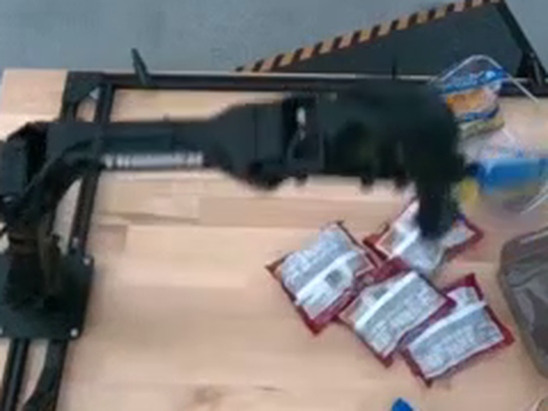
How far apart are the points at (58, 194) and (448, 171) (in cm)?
38.3
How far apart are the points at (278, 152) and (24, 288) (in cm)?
44.0
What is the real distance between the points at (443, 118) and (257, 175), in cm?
18.5
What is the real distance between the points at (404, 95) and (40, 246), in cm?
45.8
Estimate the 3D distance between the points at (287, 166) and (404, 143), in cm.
12.5
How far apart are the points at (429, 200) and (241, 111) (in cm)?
20.4
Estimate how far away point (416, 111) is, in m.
0.72
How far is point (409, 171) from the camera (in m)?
0.75
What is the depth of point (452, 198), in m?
0.73
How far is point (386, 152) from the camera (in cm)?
72.2
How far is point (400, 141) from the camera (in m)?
0.73
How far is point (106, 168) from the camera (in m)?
0.68
